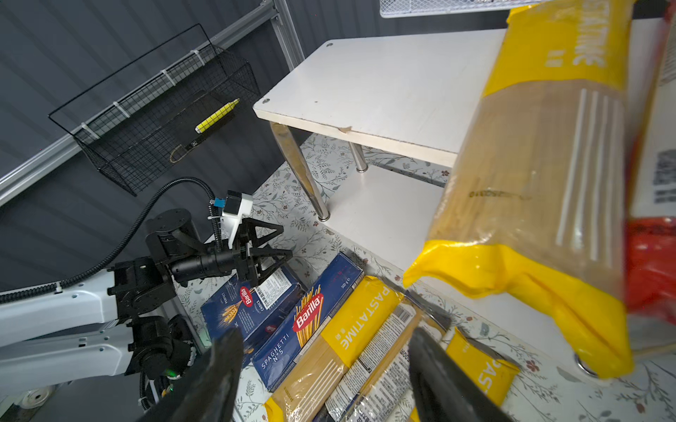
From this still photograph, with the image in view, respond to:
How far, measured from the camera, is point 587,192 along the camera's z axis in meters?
0.107

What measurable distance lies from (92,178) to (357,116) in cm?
65.2

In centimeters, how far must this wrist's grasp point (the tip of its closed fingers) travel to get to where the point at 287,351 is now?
40.7

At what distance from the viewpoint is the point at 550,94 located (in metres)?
0.147

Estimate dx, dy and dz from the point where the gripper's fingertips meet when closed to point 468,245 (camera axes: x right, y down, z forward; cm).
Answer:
(7.0, -3.3, 1.9)

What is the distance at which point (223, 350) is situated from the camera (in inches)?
3.05

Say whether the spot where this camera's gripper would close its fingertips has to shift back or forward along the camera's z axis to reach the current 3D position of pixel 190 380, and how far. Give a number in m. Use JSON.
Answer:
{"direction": "back", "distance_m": 0.029}

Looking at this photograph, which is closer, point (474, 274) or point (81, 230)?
point (474, 274)

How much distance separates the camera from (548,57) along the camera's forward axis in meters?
0.170

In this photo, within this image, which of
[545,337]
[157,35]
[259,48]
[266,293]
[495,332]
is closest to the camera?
[545,337]

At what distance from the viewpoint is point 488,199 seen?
120mm

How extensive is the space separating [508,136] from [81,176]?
2.548ft

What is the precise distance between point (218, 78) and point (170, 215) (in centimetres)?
43.4

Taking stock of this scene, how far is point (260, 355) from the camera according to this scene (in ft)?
1.496

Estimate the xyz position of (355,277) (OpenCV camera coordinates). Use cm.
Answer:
(6.0, 13.8, 48.6)

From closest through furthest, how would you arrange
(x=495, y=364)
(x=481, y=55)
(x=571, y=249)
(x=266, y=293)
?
(x=571, y=249) → (x=481, y=55) → (x=495, y=364) → (x=266, y=293)

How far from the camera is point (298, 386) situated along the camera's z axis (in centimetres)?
40.8

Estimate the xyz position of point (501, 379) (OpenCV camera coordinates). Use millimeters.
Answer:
(253, 234, 339)

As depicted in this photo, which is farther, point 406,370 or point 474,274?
point 406,370

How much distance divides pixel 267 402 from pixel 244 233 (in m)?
0.285

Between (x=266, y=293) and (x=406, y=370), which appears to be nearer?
(x=406, y=370)

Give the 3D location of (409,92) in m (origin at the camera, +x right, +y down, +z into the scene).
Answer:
(0.090, -0.115, 0.256)

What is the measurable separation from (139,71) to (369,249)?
634mm

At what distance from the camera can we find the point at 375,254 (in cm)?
47.2

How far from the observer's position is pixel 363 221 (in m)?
0.522

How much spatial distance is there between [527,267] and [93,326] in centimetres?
59.8

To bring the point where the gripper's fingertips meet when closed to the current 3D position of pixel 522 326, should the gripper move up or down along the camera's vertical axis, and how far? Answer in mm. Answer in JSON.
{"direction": "down", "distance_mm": 109}
